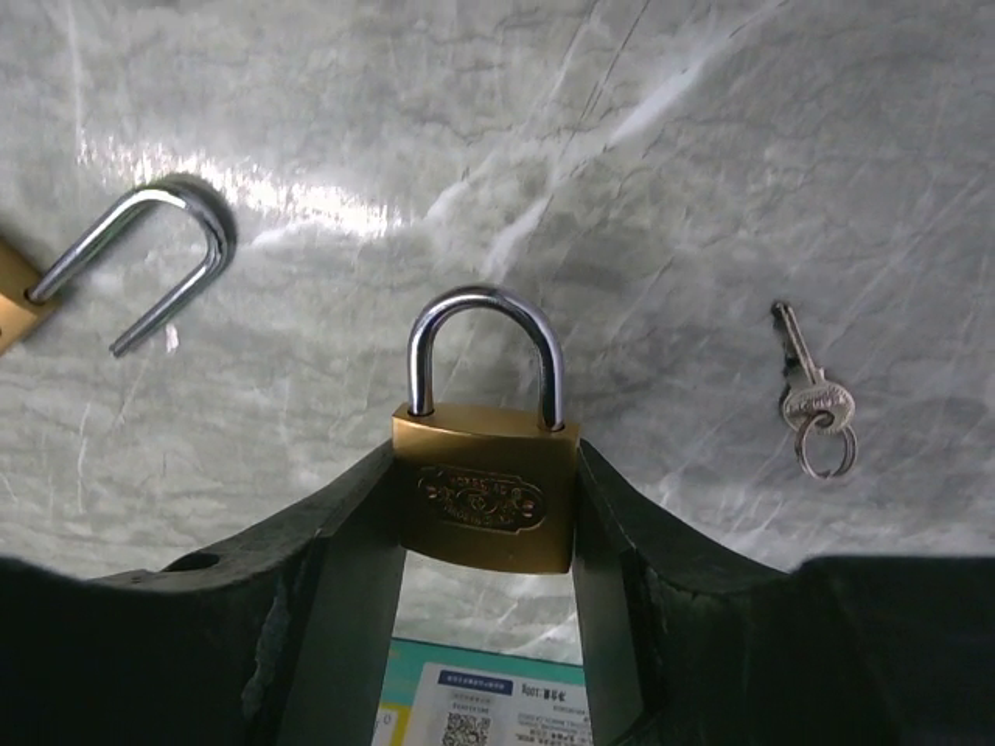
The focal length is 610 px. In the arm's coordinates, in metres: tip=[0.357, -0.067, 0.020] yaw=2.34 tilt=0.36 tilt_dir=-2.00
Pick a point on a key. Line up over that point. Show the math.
Key: at (813, 395)
Spot straight below the gripper: (487, 445)
Gap right in the image ≈ 0.075 m
Gap up in the image ≈ 0.017 m
Image right, in the arm's axes = (cos(yaw), sin(yaw)) = (cos(2.34), sin(2.34)) = (-0.696, 0.718)
Image up, in the arm's axes = (-sin(yaw), cos(yaw)) = (-0.718, -0.696)
Move = gap right · image right + gap up · image up = 0.075 · (-0.696, 0.718) + 0.017 · (-0.718, -0.696) = (-0.064, 0.042) m
Target = tip + move = (0.357, -0.067) + (-0.064, 0.042) = (0.293, -0.025) m
Length of the move = √((-0.064)² + 0.042²) = 0.077 m
Already lined up (within 0.02 m)? 0.077 ≥ 0.02, so no
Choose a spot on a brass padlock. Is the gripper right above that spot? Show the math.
Brass padlock: at (485, 470)
Spot straight below the gripper: (487, 445)
Gap right in the image ≈ 0.005 m
Gap up in the image ≈ 0.015 m (measured in the arm's xy plane; from this camera angle, the point appears below the landing spot)
Image right, in the arm's axes = (cos(yaw), sin(yaw)) = (cos(2.34), sin(2.34)) = (-0.696, 0.718)
Image up, in the arm's axes = (-sin(yaw), cos(yaw)) = (-0.718, -0.696)
Move = gap right · image right + gap up · image up = 0.005 · (-0.696, 0.718) + 0.015 · (-0.718, -0.696) = (-0.014, -0.007) m
Target = tip + move = (0.357, -0.067) + (-0.014, -0.007) = (0.343, -0.074) m
Length of the move = √((-0.014)² + (-0.007)²) = 0.016 m
Lined up (within 0.02 m)? 0.016 < 0.02, so yes
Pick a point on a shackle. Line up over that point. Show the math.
Shackle: at (471, 296)
Spot straight below the gripper: (487, 445)
Gap right in the image ≈ 0.002 m
Gap up in the image ≈ 0.047 m
Image right, in the arm's axes = (cos(yaw), sin(yaw)) = (cos(2.34), sin(2.34)) = (-0.696, 0.718)
Image up, in the arm's axes = (-sin(yaw), cos(yaw)) = (-0.718, -0.696)
Move = gap right · image right + gap up · image up = 0.002 · (-0.696, 0.718) + 0.047 · (-0.718, -0.696) = (-0.035, -0.031) m
Target = tip + move = (0.357, -0.067) + (-0.035, -0.031) = (0.322, -0.098) m
Length of the move = √((-0.035)² + (-0.031)²) = 0.047 m
Already lined up (within 0.02 m)? 0.047 ≥ 0.02, so no
